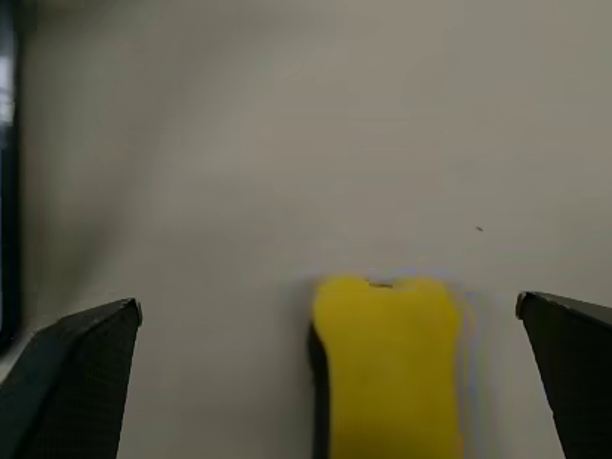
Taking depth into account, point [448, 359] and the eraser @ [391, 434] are 2.4 centimeters apart.
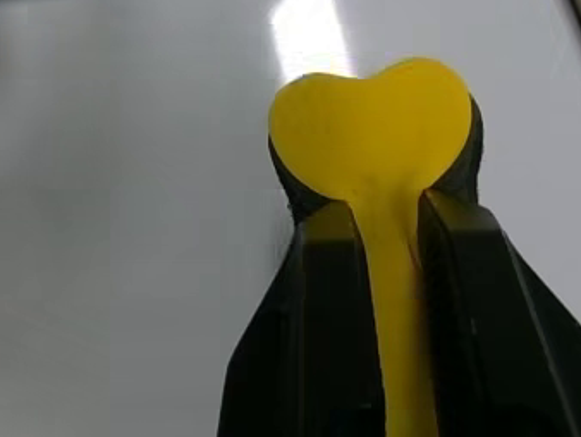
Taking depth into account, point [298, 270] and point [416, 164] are 3.5 centimeters apart.
